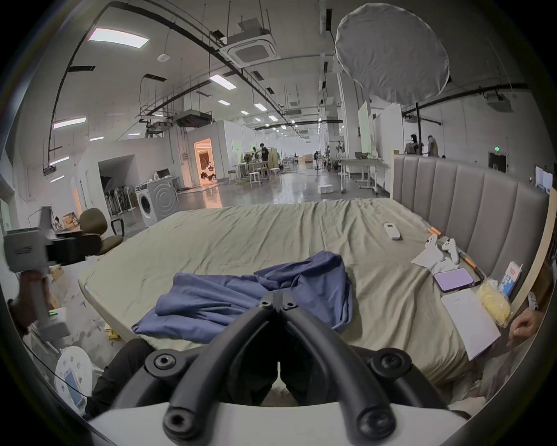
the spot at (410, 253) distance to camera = 474 mm
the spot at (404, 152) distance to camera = 1952 mm
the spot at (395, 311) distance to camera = 292 mm
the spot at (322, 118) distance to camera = 6389 mm
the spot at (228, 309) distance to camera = 361 mm
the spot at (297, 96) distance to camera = 6231 mm
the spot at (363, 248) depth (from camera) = 564 mm
